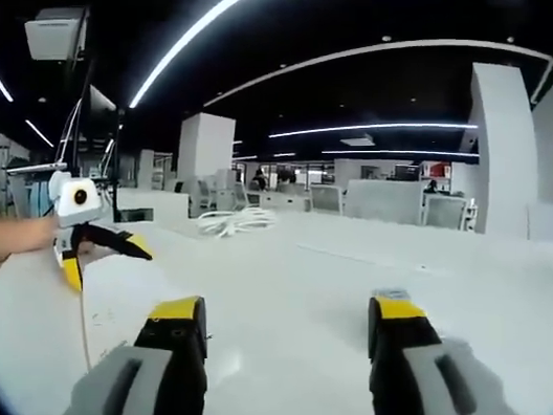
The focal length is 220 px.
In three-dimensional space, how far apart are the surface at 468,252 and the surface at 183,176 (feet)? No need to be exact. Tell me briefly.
17ft or so.
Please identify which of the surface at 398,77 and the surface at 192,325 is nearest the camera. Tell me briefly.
The surface at 192,325 is closest.
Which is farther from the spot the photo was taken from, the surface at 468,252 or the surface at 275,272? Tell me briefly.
The surface at 468,252 is more distant.
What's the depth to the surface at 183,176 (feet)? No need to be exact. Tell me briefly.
It's roughly 16ft from the lens.
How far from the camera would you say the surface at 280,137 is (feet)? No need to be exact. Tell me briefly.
17ft, roughly.
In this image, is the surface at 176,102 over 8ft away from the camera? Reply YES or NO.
YES
